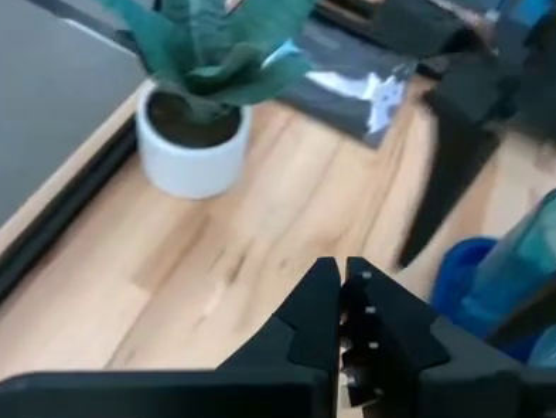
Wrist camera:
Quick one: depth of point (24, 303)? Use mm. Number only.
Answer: 377
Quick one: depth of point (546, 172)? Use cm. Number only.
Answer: 55.7
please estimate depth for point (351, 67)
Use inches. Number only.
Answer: 22.7
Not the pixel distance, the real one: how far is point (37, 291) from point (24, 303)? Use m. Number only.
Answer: 0.013
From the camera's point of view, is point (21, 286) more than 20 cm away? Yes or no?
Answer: Yes.
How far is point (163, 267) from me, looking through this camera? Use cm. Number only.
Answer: 41.2
